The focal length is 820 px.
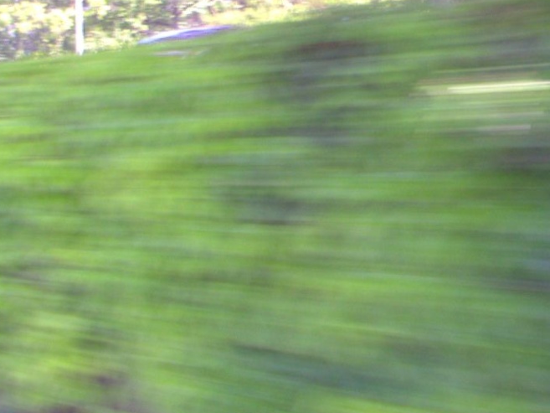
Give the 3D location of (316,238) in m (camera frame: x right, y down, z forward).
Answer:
(0.16, 0.12, 3.17)

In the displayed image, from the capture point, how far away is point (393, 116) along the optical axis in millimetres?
2878

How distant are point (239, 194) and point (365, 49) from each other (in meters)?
0.71

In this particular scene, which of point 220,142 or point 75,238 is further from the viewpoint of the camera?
point 75,238

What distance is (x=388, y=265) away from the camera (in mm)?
2795

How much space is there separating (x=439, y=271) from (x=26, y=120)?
2.32m

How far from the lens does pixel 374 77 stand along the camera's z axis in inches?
117

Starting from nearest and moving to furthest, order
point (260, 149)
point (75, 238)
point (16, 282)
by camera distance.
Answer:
point (260, 149) → point (75, 238) → point (16, 282)

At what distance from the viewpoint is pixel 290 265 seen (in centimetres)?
329

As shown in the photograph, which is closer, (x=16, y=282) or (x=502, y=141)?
(x=502, y=141)

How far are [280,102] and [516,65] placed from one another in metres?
1.00

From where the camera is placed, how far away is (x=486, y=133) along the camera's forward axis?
2.39 m

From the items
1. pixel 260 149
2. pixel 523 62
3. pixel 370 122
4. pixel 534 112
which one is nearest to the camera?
pixel 534 112

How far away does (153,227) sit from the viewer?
355 centimetres

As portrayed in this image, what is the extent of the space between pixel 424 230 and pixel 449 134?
0.32 meters

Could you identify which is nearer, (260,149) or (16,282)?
(260,149)

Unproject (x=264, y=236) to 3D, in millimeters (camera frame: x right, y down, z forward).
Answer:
(-32, 109, 3198)

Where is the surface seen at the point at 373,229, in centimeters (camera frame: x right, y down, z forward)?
(34, 7, 283)

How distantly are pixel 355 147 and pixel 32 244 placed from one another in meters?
1.83

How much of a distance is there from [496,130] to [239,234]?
1.26m

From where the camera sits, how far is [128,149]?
11.9 ft

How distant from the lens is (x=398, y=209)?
2.79 meters

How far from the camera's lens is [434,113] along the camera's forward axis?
9.04 feet
